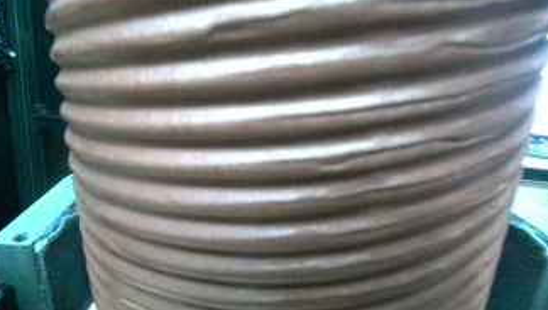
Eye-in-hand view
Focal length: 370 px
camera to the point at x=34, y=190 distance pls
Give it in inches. 53.1 in.
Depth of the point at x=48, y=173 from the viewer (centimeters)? 139.7 cm.
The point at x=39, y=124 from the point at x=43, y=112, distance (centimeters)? 5.0 cm.
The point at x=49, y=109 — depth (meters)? 1.340 m.
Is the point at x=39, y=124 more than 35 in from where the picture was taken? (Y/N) Y.
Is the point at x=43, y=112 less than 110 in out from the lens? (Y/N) Y.
